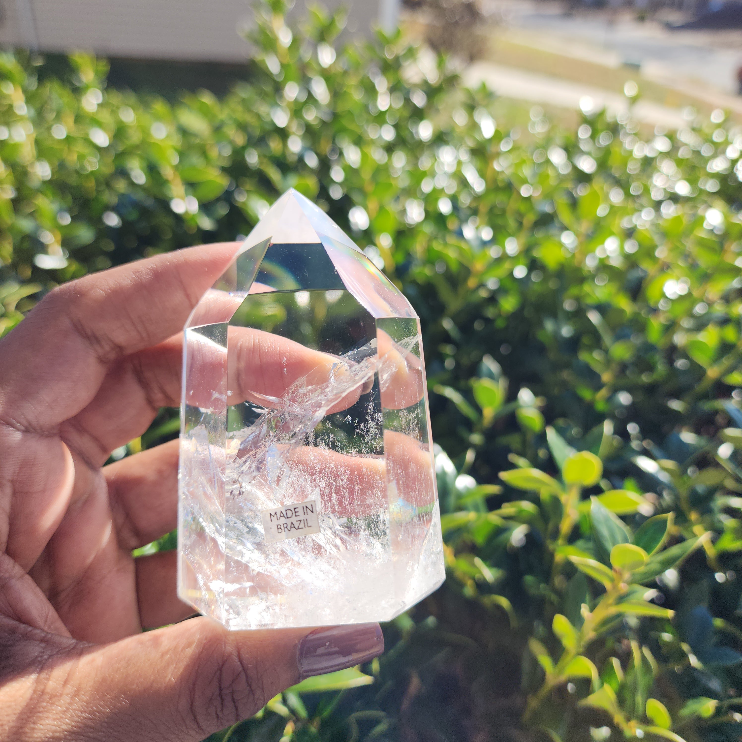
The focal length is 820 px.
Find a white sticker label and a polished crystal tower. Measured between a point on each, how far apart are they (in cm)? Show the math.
White sticker label: at (291, 521), depth: about 17.6 cm
Polished crystal tower: at (306, 436), depth: about 17.9 cm
Offset across the image: about 1.8 cm
Depth offset = 17.9 - 17.6 = 0.3 cm
Distance = sqrt(offset across the image^2 + depth offset^2) = sqrt(1.8^2 + 0.3^2) = 1.8 cm
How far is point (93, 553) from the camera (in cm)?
21.4
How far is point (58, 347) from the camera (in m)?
0.206
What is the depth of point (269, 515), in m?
0.176
